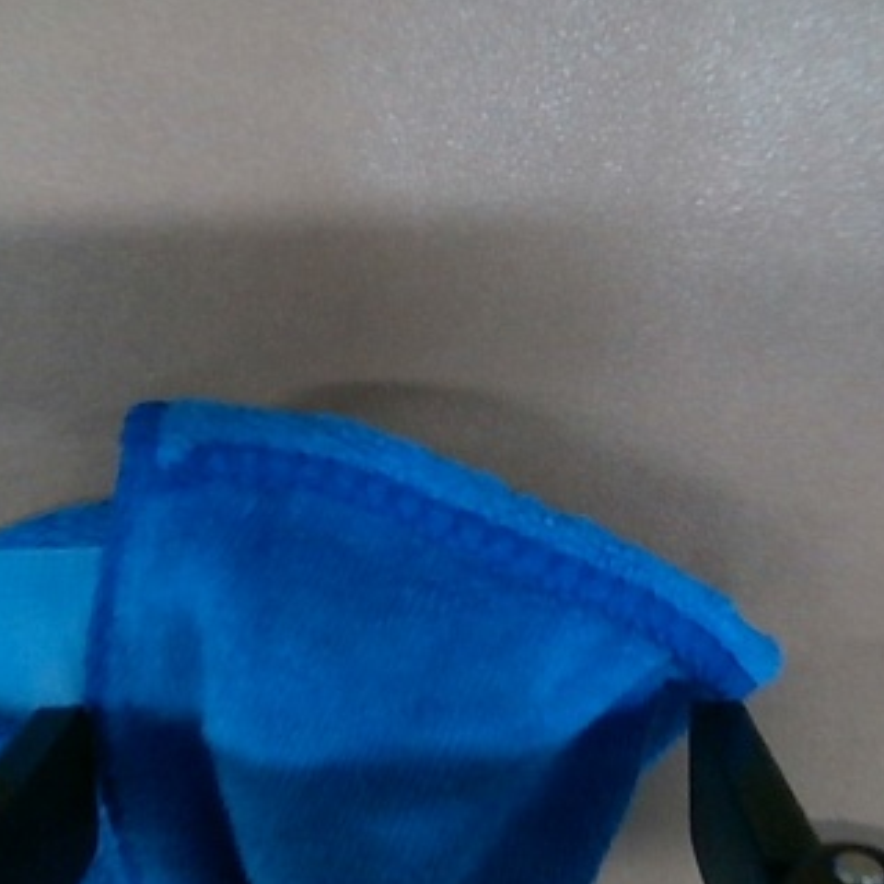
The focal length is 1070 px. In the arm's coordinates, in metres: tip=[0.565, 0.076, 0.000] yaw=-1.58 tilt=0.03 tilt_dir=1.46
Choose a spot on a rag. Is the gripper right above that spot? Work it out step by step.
Rag: pixel (377, 642)
Going straight down, the gripper lands at: (392, 730)
Offset right in the picture ≈ 0.000 m
Offset up in the picture ≈ 0.023 m
Picture right, in the arm's axes = (cos(yaw), sin(yaw)) = (cos(-1.58), sin(-1.58)) = (-0.009, -1.000)
Picture up, in the arm's axes = (-sin(yaw), cos(yaw)) = (1.000, -0.009)
Move = offset right * picture right + offset up * picture up = 0.000 * (-0.009, -1.000) + 0.023 * (1.000, -0.009) = (0.023, 0.000) m
Goal = tip + move = (0.565, 0.076) + (0.023, 0.000) = (0.588, 0.076) m
Length of the move = sqrt(0.023^2 + 0.000^2) = 0.023 m
Lined up (within 0.02 m)? 0.023 >= 0.02, so no
